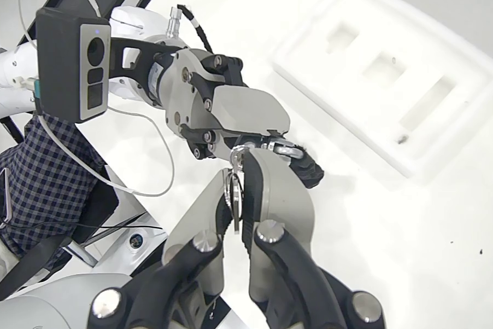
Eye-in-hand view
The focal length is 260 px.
| the white foam tray depth (from camera) | 39.6 centimetres |
| true length of the white foam tray | 33.7 centimetres |
| true width of the white foam tray | 21.7 centimetres |
